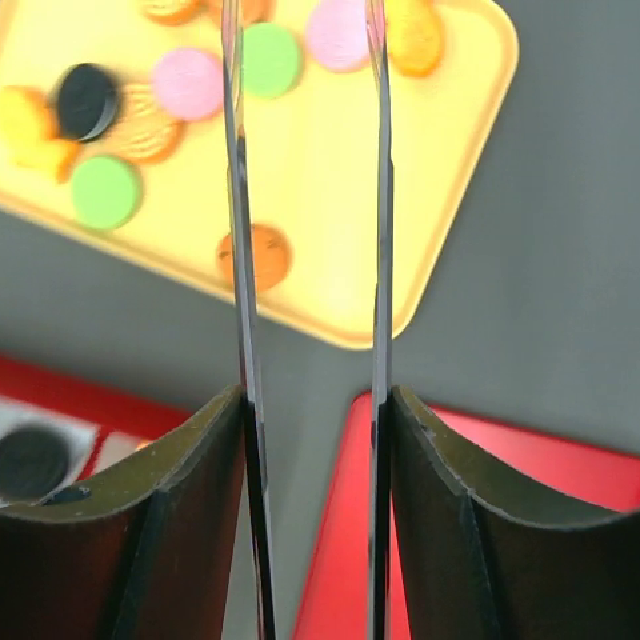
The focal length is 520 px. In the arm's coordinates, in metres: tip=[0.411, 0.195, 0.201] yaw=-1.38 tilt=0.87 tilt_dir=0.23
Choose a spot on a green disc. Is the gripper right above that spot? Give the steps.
Green disc: pixel (271, 50)
Where the gripper would land: (332, 355)
Error right in the image ≈ -0.038 m
Error up in the image ≈ 0.184 m
Image right, in the arm's axes = (cos(yaw), sin(yaw)) = (cos(-1.38), sin(-1.38)) = (0.190, -0.982)
Image up, in the arm's axes = (-sin(yaw), cos(yaw)) = (0.982, 0.190)
Move = error right × image right + error up × image up = -0.038 × (0.190, -0.982) + 0.184 × (0.982, 0.190) = (0.173, 0.072) m
Goal = tip + move = (0.411, 0.195) + (0.173, 0.072) = (0.584, 0.267) m
Distance to move = √(0.173² + 0.072²) = 0.187 m
Lined up (within 0.02 m)? 0.187 ≥ 0.02, so no
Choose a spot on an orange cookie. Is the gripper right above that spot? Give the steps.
Orange cookie: pixel (144, 134)
Where the gripper would land: (332, 355)
Error right in the image ≈ -0.114 m
Error up in the image ≈ 0.134 m
Image right, in the arm's axes = (cos(yaw), sin(yaw)) = (cos(-1.38), sin(-1.38)) = (0.190, -0.982)
Image up, in the arm's axes = (-sin(yaw), cos(yaw)) = (0.982, 0.190)
Move = error right × image right + error up × image up = -0.114 × (0.190, -0.982) + 0.134 × (0.982, 0.190) = (0.110, 0.137) m
Goal = tip + move = (0.411, 0.195) + (0.110, 0.137) = (0.521, 0.332) m
Distance to move = √(0.110² + 0.137²) = 0.176 m
Lined up (within 0.02 m)? 0.176 ≥ 0.02, so no
